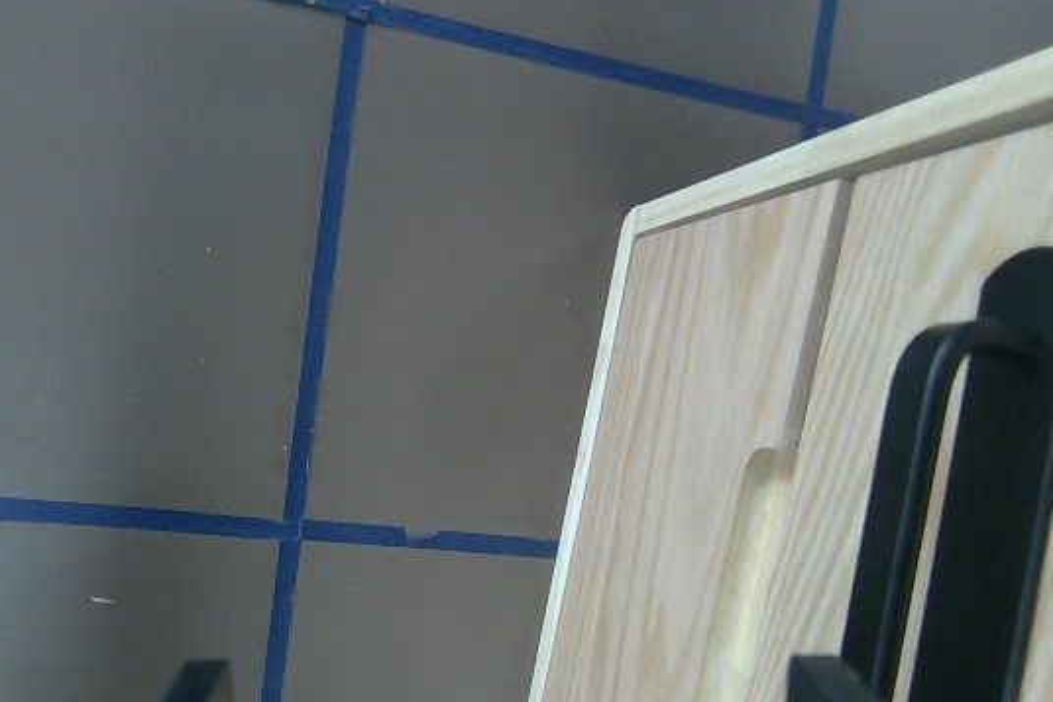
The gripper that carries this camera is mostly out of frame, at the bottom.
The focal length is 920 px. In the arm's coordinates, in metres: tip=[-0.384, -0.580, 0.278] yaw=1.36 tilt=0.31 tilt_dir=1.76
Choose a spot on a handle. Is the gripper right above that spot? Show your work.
Handle: pixel (936, 586)
Spot straight below the gripper: (310, 500)
Gap right in the picture ≈ 0.118 m
Gap up in the picture ≈ 0.003 m
Picture right, in the arm's axes = (cos(yaw), sin(yaw)) = (cos(1.36), sin(1.36)) = (0.209, 0.978)
Picture up, in the arm's axes = (-sin(yaw), cos(yaw)) = (-0.978, 0.209)
Move = gap right · picture right + gap up · picture up = 0.118 · (0.209, 0.978) + 0.003 · (-0.978, 0.209) = (0.022, 0.116) m
Target = tip + move = (-0.384, -0.580) + (0.022, 0.116) = (-0.362, -0.464) m
Distance to move = √(0.022² + 0.116²) = 0.118 m
Lined up (within 0.02 m)? 0.118 ≥ 0.02, so no
